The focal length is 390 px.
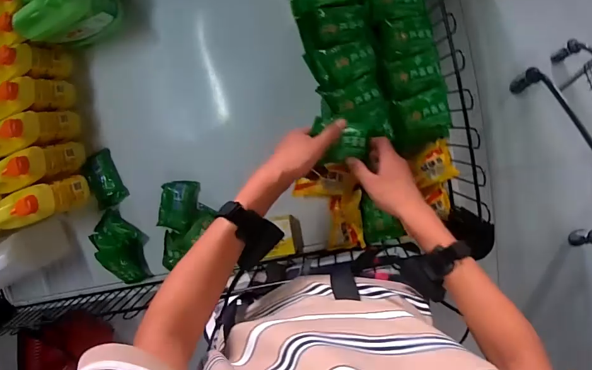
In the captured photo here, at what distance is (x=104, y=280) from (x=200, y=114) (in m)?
0.51

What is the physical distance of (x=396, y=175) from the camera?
1.609 ft

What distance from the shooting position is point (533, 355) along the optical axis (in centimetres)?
33.4

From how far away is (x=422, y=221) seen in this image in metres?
0.45

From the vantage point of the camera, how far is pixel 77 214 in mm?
740

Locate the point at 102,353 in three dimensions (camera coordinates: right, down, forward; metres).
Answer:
(-0.173, 0.137, 0.281)

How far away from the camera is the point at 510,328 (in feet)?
1.18

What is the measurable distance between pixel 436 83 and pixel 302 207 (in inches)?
12.98

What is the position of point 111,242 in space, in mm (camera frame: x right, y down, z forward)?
(-375, 104, 712)

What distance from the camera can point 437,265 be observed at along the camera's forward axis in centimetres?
43.9

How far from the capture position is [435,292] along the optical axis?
46.8cm

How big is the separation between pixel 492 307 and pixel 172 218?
0.58m

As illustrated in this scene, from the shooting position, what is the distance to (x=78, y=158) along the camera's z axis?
2.336 feet

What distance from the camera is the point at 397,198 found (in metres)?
0.47

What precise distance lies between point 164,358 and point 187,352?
1.23 inches

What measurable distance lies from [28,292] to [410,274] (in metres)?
0.90

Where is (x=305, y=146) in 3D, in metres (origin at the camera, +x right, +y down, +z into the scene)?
(0.012, -0.049, 0.497)
